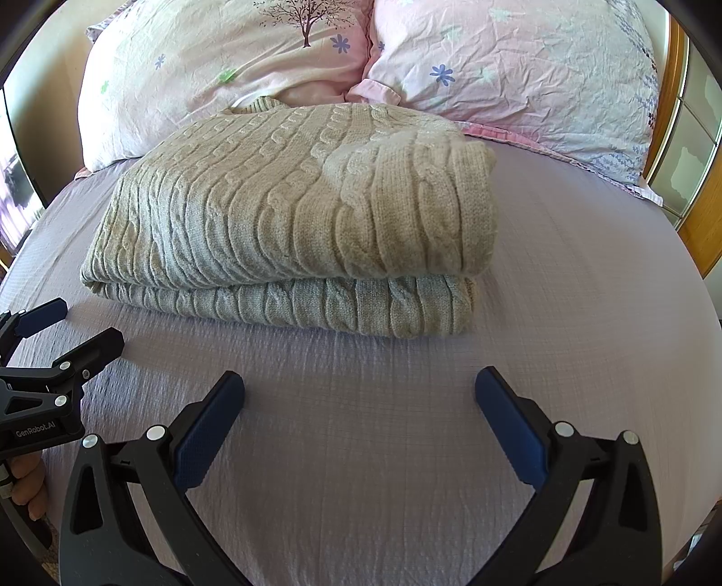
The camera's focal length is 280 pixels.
(1) Give the pixel coordinates of a lilac sheet. If it isn't there, say "absent".
Solution: column 564, row 293
(2) Range to the spot at pixel column 410, row 196? No need to be exact. Tell me briefly.
Solution: Somewhere near 8 cm.
(3) Can you tell me whether the spot at pixel column 249, row 464 or the spot at pixel column 295, row 95 is closer to the camera? Tell me briefly.
Solution: I'd say the spot at pixel column 249, row 464.
